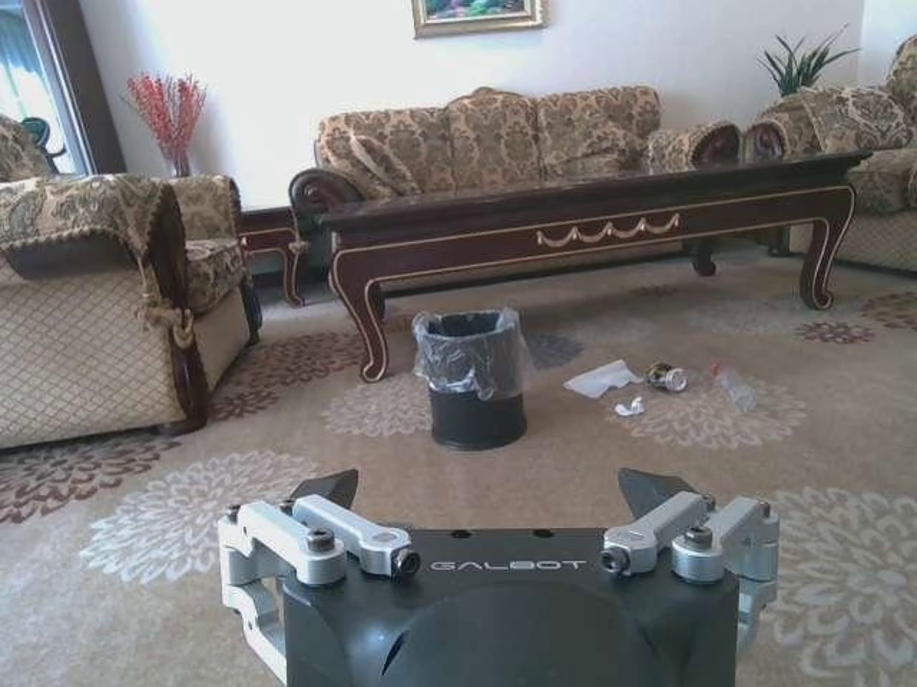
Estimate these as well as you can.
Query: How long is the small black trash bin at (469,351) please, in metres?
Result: 0.335 m.
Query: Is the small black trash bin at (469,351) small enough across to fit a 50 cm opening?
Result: Yes.
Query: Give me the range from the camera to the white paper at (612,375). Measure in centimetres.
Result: 153.3 cm.
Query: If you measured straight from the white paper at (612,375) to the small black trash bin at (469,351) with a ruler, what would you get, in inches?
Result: 20.8 in.
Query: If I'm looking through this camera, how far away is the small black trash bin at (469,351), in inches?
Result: 46.7 in.
